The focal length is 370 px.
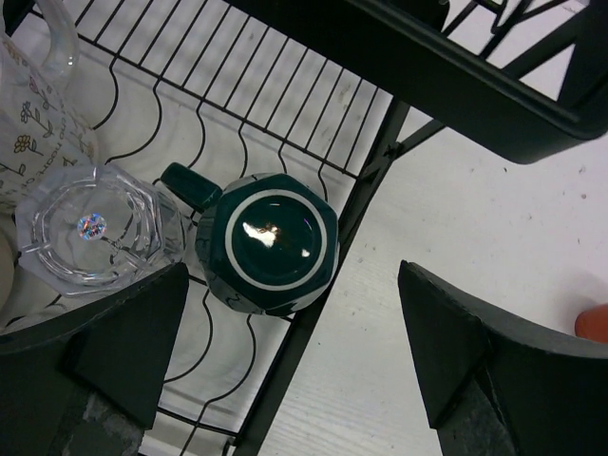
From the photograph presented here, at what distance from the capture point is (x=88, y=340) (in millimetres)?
81

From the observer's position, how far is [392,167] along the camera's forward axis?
1.079 feet

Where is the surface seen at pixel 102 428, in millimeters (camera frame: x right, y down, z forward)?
(-49, 46, 85)

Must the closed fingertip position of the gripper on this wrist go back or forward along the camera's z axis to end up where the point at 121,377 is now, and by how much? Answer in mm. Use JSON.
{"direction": "back", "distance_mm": 54}

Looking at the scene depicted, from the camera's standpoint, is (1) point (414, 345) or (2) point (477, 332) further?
(1) point (414, 345)

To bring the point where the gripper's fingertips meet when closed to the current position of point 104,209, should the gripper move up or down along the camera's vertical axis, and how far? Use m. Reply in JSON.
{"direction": "up", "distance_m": 0.035}

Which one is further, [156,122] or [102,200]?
[156,122]

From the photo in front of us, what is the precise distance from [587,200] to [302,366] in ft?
1.066

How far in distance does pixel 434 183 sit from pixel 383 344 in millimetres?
149

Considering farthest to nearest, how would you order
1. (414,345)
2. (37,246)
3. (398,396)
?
(398,396), (37,246), (414,345)

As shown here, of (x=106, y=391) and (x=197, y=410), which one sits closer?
(x=106, y=391)

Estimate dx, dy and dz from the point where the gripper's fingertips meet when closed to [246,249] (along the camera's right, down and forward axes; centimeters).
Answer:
(-1.9, -1.7, 1.1)

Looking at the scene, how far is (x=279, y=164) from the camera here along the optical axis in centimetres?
30.9

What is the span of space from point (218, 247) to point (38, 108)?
0.119m

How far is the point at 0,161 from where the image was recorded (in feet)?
0.568

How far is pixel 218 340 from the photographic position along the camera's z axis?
28.3 cm

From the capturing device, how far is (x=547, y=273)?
1.142ft

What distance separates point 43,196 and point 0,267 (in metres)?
0.082

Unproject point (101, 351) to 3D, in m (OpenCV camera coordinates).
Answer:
(-0.048, 0.028, 0.085)

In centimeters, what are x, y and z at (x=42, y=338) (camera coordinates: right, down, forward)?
(-5.6, 2.2, 7.6)

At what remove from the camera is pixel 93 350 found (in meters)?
0.082

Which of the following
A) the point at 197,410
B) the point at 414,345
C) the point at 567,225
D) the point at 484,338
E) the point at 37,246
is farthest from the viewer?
the point at 567,225

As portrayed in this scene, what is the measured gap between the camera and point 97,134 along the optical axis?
280mm

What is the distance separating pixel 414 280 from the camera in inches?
5.24

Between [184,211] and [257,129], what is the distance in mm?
94

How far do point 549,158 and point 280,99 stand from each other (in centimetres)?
27.1

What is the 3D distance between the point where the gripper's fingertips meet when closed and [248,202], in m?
0.044
